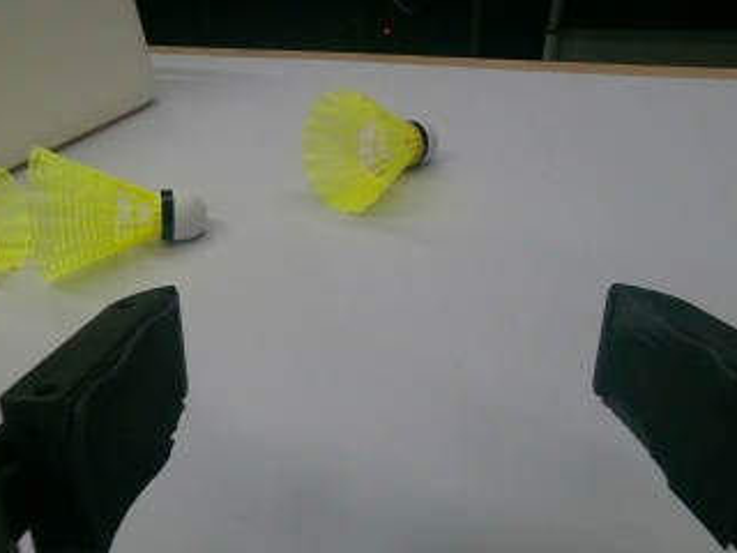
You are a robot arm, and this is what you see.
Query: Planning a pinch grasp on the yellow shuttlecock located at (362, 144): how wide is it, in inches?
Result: 2.3 inches.
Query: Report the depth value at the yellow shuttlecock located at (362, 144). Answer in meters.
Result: 0.300 meters.
